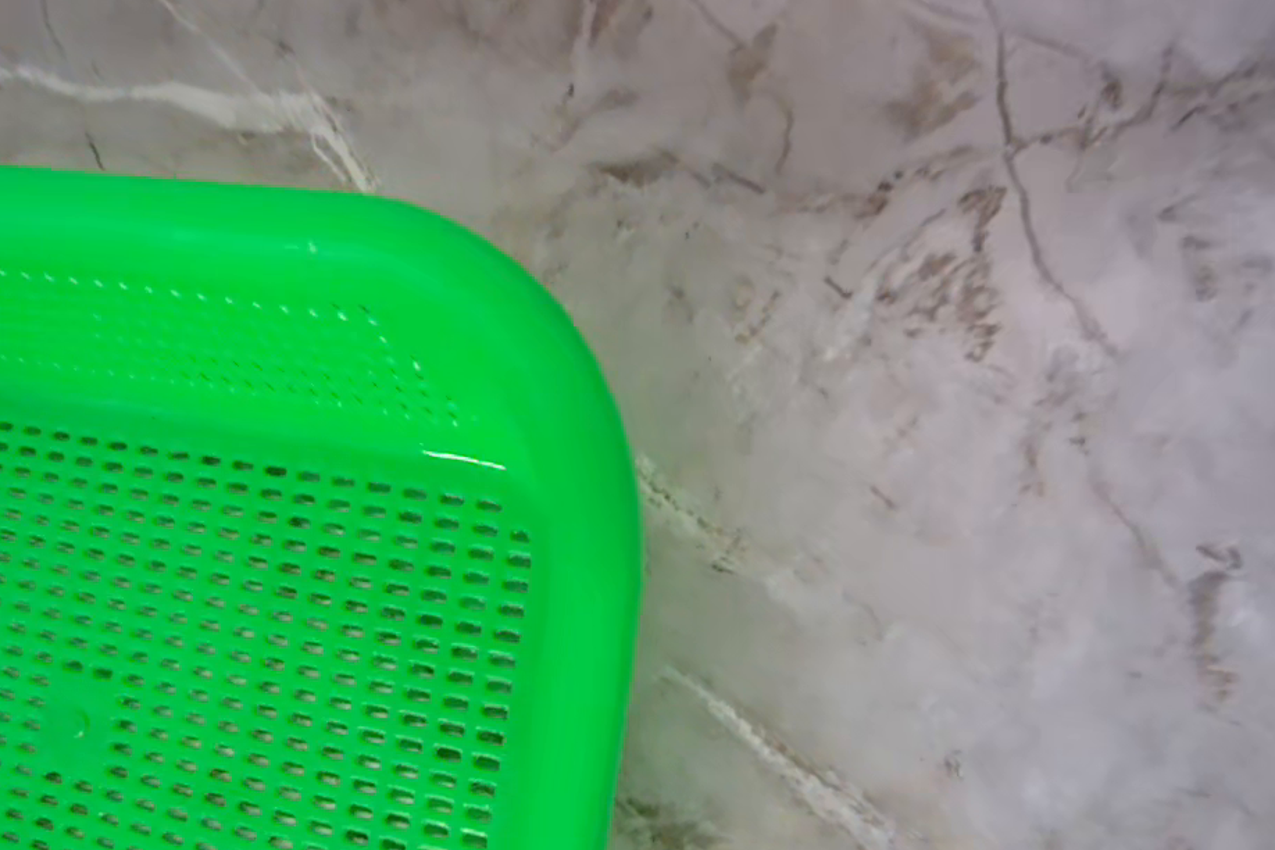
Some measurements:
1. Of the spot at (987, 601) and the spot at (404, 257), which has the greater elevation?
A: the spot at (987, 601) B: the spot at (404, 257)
B
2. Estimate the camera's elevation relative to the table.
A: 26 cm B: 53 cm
A
